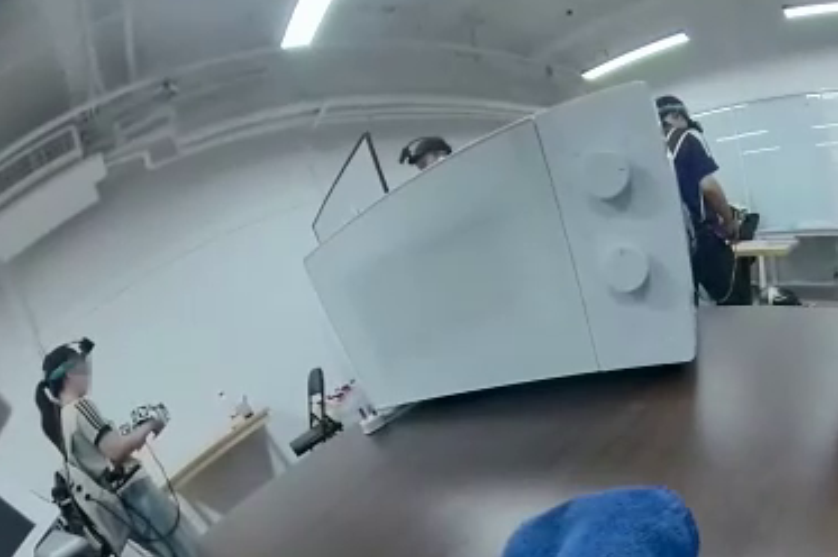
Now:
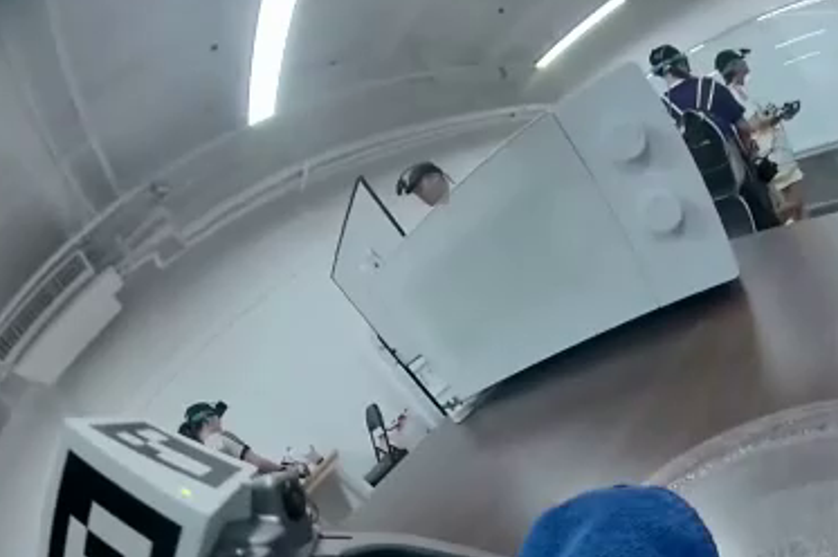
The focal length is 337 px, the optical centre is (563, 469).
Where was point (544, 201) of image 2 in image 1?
[502, 221]
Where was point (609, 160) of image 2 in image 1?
[582, 192]
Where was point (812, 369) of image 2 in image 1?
[732, 518]
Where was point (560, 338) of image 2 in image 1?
[489, 374]
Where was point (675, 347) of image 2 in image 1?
[598, 426]
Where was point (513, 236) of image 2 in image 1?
[460, 252]
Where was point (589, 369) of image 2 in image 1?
[507, 420]
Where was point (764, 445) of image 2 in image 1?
out of view
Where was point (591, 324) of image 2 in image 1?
[525, 369]
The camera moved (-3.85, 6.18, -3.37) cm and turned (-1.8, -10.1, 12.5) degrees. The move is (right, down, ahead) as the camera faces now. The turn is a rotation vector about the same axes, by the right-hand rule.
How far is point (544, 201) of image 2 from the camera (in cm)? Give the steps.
In image 1: (502, 221)
Lens distortion: too large to triangulate
Estimated depth: about 30.6 cm
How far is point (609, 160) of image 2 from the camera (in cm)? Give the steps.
In image 1: (582, 192)
Lens distortion: too large to triangulate
Estimated depth: about 26.0 cm
